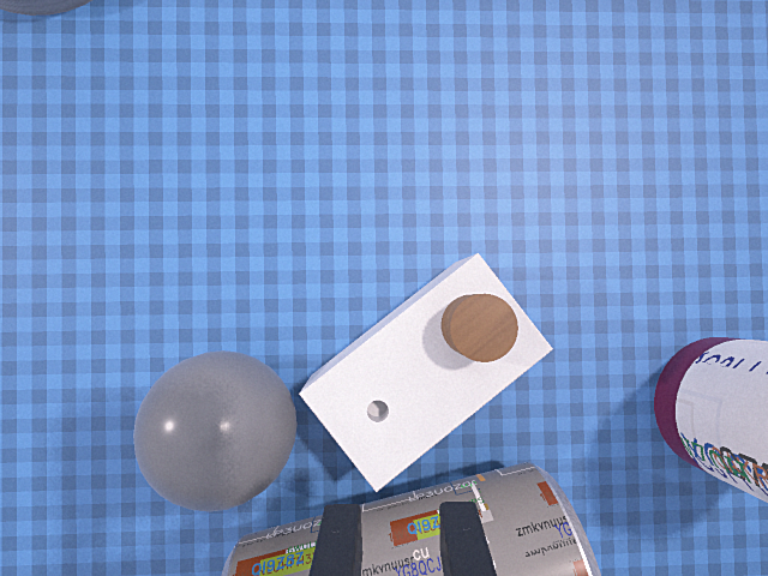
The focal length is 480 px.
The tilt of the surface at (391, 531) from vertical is 24°.
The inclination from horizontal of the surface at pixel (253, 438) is 37°.
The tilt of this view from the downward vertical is 3°.
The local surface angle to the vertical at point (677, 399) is 1°.
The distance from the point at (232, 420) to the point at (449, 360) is 3 inches.
